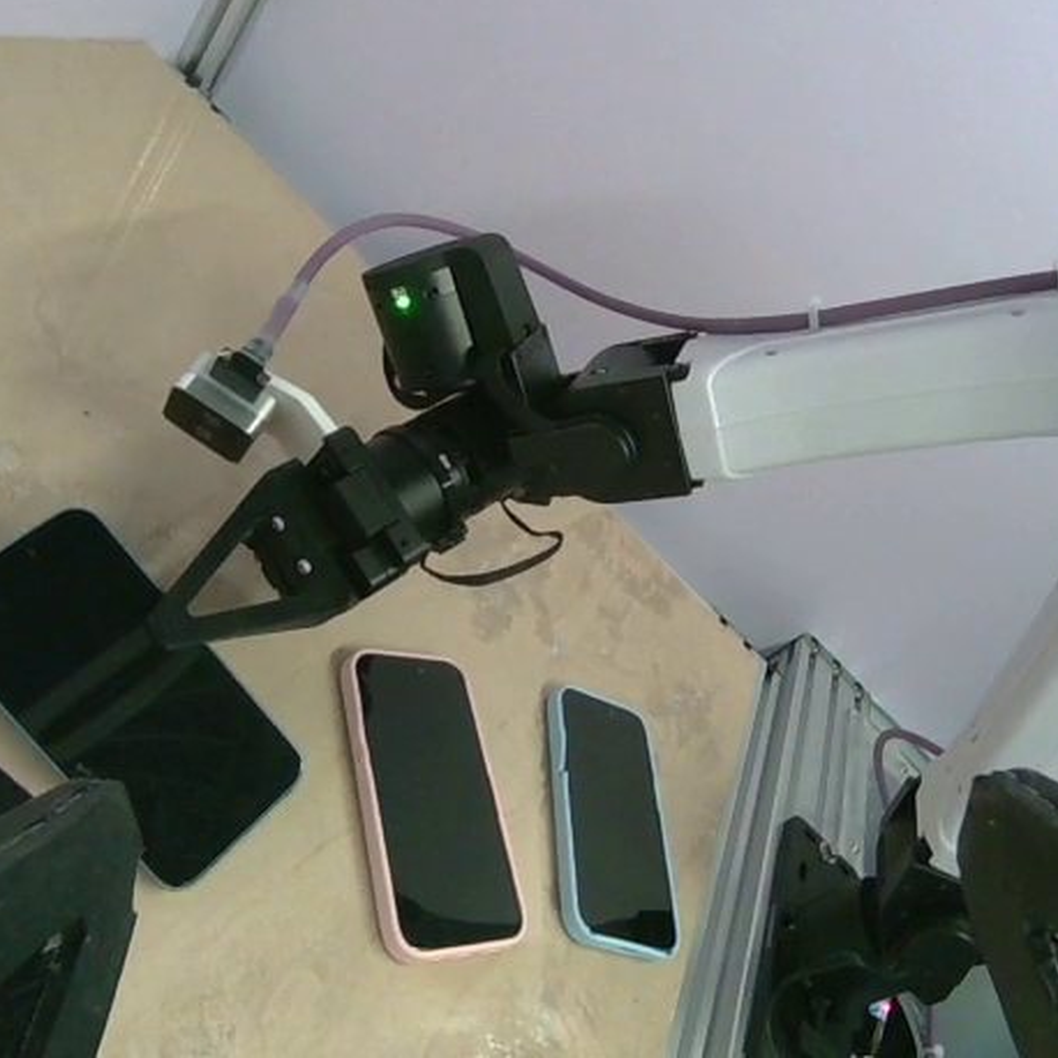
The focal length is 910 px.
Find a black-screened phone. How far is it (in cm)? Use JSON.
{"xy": [47, 620], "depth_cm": 36.1}
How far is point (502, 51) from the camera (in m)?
0.689
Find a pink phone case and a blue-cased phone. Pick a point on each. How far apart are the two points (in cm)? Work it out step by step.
Pink phone case: at (389, 929), depth: about 38.5 cm
Blue-cased phone: at (615, 883), depth: about 48.0 cm
Gap across the image: about 10.7 cm
Depth gap = 48.0 - 38.5 = 9.5 cm
Straight-line distance = sqrt(gap across the image^2 + depth gap^2) = sqrt(10.7^2 + 9.5^2) = 14.3 cm
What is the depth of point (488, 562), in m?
0.593
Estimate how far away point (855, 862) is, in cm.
65.9
